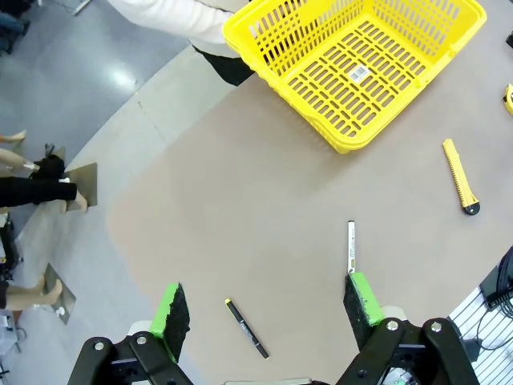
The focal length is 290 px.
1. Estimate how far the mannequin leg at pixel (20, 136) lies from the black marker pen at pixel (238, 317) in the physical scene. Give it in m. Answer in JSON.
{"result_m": 2.613}
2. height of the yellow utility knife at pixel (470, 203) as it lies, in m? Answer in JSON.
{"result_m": 0.016}
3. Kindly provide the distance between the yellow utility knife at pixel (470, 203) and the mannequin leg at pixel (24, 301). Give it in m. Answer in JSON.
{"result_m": 2.124}
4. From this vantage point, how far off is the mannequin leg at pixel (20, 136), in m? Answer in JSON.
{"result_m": 1.931}
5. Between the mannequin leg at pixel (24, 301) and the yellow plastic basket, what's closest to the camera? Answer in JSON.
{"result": "yellow plastic basket"}
